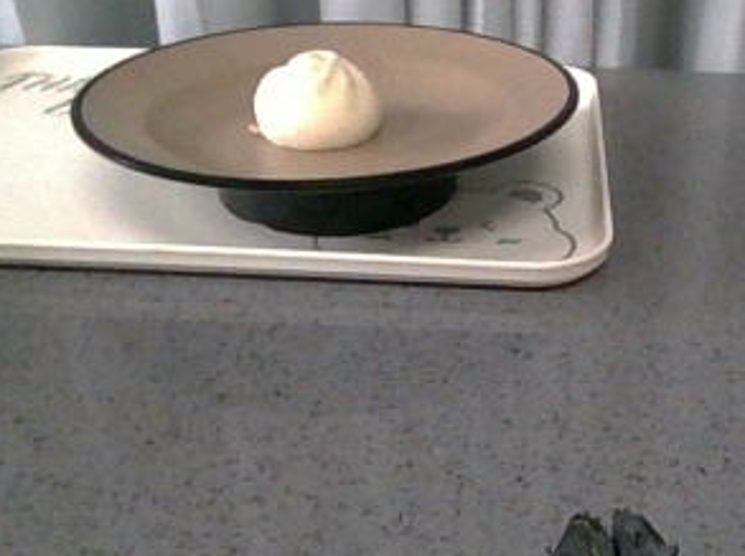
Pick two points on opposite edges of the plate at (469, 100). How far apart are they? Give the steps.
Actual size ≈ 22.1 cm
Edges: (72, 107), (573, 107)
Size in the image = 573 - 72 = 501 px
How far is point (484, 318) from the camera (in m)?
0.398
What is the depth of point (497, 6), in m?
0.676
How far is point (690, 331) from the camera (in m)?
0.394
